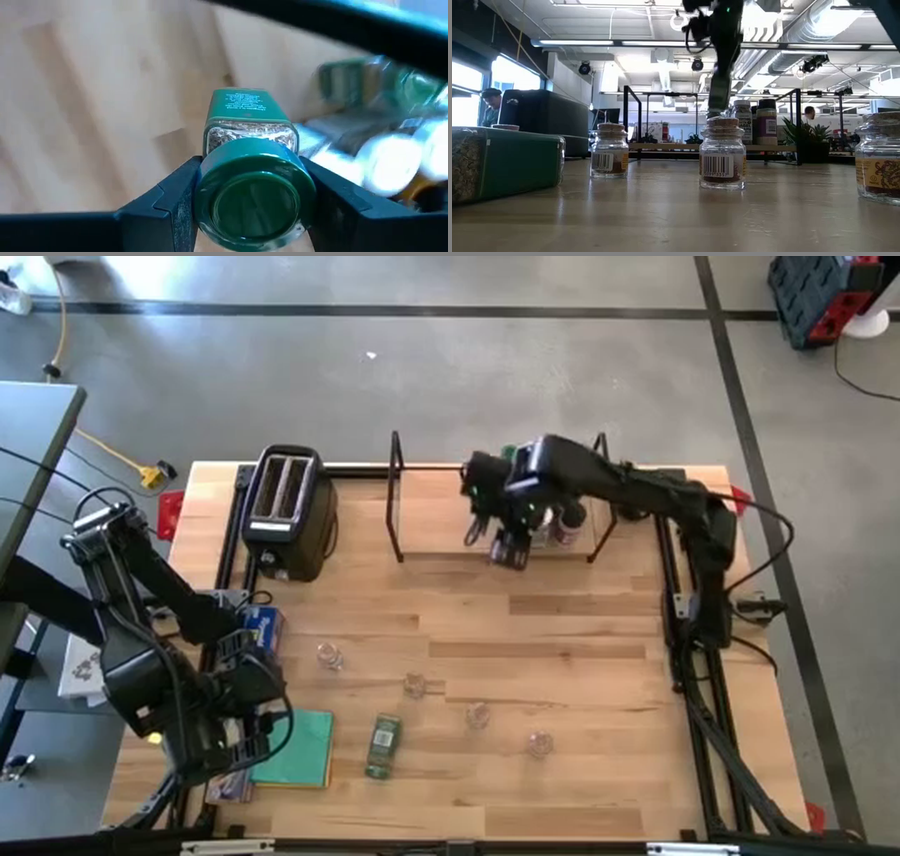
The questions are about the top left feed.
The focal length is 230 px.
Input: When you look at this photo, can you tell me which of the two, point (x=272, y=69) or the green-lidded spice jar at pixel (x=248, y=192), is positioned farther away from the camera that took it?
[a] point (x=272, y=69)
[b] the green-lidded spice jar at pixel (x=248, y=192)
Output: a
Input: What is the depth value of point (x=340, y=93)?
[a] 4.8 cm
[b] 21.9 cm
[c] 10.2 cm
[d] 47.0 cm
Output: b
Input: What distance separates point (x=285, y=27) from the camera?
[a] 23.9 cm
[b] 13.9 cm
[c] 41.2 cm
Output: a
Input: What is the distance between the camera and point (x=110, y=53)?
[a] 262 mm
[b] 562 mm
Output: a
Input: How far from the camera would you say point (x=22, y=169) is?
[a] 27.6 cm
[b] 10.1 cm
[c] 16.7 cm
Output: a
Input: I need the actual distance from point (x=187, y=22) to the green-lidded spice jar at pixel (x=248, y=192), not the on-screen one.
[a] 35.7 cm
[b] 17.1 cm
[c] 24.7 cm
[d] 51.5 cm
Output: c
